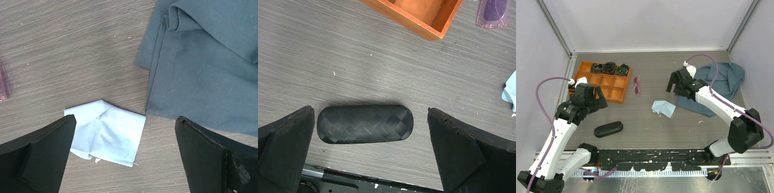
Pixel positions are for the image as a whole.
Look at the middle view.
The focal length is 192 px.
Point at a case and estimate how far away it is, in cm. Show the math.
Position in the image: (365, 124)
Opposite edges: (364, 104), (365, 143)
Apparent size = sqrt((365 - 364)**2 + (143 - 104)**2) = 39 px
True size ~ 6.3 cm
Depth = focal length * true size / apparent size = 192 * 6.3 / 39 = 31.0 cm
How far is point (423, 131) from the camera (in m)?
0.363
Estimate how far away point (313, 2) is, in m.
0.303
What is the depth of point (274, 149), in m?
0.089
